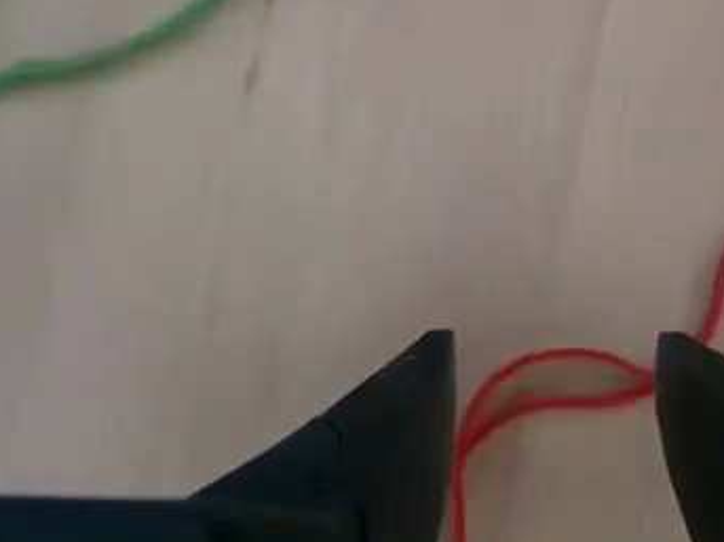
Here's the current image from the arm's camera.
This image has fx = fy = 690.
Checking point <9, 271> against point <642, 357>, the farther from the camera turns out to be point <9, 271>.
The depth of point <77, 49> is 0.143 m.
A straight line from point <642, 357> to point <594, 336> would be 0.010 m long.
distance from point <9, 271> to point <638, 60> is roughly 0.128 m
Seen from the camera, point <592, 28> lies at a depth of 0.127 m.
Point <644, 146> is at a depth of 0.124 m.
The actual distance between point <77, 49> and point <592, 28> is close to 0.102 m.
